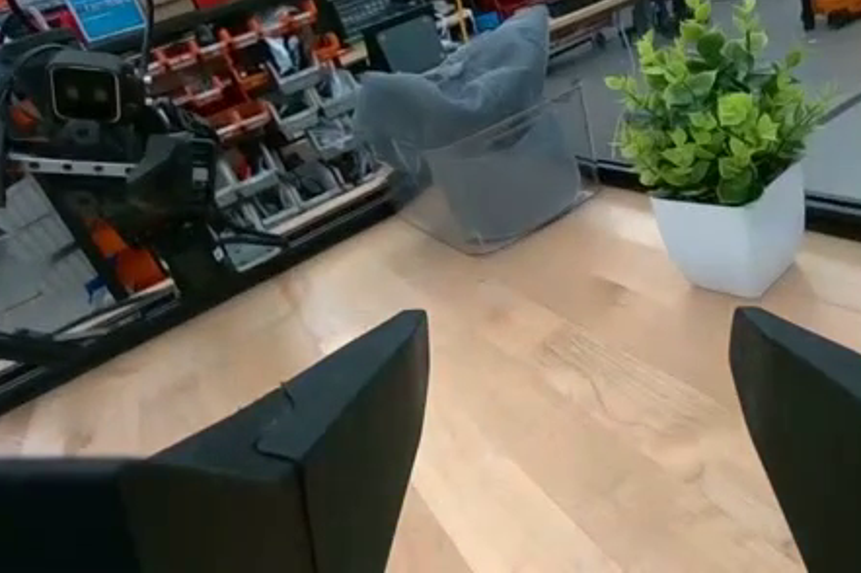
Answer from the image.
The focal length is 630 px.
From the hand's current position, the potted plant at <721, 112> is to the right.
Ignoring sideways offset, the potted plant at <721, 112> is ahead of the fingertips along the gripper's axis by 22.0 centimetres.
